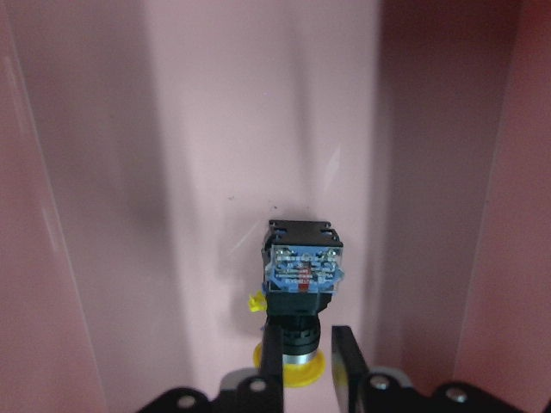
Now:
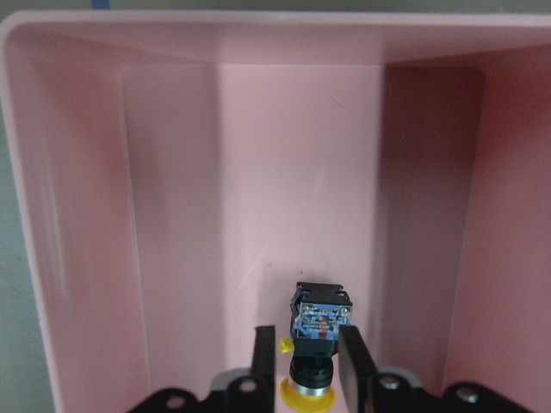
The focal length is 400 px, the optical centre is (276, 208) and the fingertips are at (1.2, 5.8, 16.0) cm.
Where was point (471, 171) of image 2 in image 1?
[509, 60]
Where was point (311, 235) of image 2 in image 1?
[285, 155]
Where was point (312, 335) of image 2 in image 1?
[290, 287]
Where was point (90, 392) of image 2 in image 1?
out of view
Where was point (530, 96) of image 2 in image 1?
out of view
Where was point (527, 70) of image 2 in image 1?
out of view
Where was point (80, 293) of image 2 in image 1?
out of view
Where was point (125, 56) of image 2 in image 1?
out of view
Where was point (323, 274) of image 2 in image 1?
[304, 209]
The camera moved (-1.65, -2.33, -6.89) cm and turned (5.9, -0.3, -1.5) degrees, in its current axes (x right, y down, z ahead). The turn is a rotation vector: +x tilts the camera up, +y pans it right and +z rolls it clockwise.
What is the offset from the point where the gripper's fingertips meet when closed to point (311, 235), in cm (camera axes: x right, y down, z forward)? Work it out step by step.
In image 1: (285, 155)
Lens distortion: small
Corrected for the turn = (285, 155) rotated by (-5.9, 0.3, 1.5) degrees = (288, 197)
Parallax in y = 197 - 235 = -38 px
Pixels from centre = 197 - 208 = -11 px
Depth = (focal length * move down - pixels from centre * move ahead) / parallax = (400 * (-2.33) - (-11) * (-6.89)) / (-38) = (-932 - 75.79) / (-38) = -1007.79 / (-38) = 26.5 cm
Right of the camera = (x - centre x) * depth / focal length = (311 - 276) * 26.5 / 400 = 2.3 cm
Down from the camera = (y - centre y) * depth / focal length = (235 - 208) * 26.5 / 400 = 1.8 cm
From the fingertips = (right, down, depth) - fingertips = (2.3, 1.8, 26.5) - (1.2, 5.8, 16.0) = (1.1, -4.0, 10.5) cm
Between the fingers? no
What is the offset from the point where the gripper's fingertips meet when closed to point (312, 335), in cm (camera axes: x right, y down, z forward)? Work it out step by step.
In image 1: (290, 287)
Lens distortion: small
Corrected for the turn = (290, 287) rotated by (-5.9, 0.3, 1.5) degrees = (290, 331)
Parallax in x = 290 - 312 = -22 px
Pixels from centre = 290 - 276 = 14 px
Depth = (focal length * move right - pixels from centre * move ahead) / parallax = (400 * (-1.65) - 14 * (-6.89)) / (-22) = (-660 - (-96.46)) / (-22) = -563.54 / (-22) = 25.6 cm
Right of the camera = (x - centre x) * depth / focal length = (312 - 276) * 25.6 / 400 = 2.3 cm
Down from the camera = (y - centre y) * depth / focal length = (335 - 208) * 25.6 / 400 = 8.1 cm
From the fingertips = (right, down, depth) - fingertips = (2.3, 8.1, 25.6) - (1.2, 5.8, 16.0) = (1.1, 2.3, 9.6) cm
Between the fingers? no
